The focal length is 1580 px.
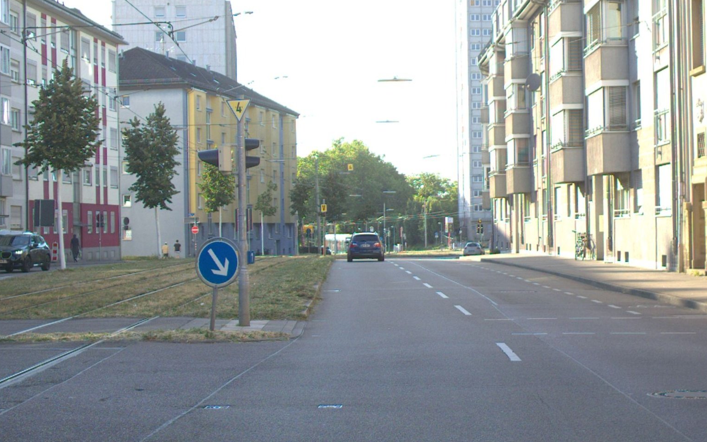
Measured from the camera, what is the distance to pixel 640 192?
170 ft

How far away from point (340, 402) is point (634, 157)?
38085 millimetres

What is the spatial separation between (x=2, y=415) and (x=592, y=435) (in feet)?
15.1

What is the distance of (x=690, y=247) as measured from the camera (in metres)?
42.8

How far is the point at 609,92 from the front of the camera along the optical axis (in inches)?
2028

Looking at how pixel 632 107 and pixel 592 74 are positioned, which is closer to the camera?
pixel 632 107

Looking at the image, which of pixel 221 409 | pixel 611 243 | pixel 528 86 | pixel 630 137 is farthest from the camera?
pixel 528 86

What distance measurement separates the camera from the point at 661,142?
47.1 m

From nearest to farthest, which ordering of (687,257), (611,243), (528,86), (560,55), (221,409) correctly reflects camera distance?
(221,409) → (687,257) → (611,243) → (560,55) → (528,86)

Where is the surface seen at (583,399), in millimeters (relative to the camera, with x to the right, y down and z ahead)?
(1983, 1526, 13615)

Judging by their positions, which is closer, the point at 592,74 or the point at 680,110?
the point at 680,110

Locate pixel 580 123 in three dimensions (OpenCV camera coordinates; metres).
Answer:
(8.63, -3.66, 59.86)

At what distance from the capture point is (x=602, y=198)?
194ft

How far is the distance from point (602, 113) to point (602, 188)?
2.82 meters

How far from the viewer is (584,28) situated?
59818 millimetres

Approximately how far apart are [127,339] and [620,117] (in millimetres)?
31968

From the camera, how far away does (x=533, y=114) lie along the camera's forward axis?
78.6 m

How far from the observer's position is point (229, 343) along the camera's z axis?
2039 centimetres

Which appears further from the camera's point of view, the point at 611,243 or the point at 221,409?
the point at 611,243

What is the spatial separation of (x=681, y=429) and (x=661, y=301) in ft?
67.3

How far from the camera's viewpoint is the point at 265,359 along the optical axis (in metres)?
17.9

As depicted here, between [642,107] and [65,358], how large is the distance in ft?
115

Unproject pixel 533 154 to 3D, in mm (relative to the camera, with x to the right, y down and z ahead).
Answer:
(8992, -3293, 78756)
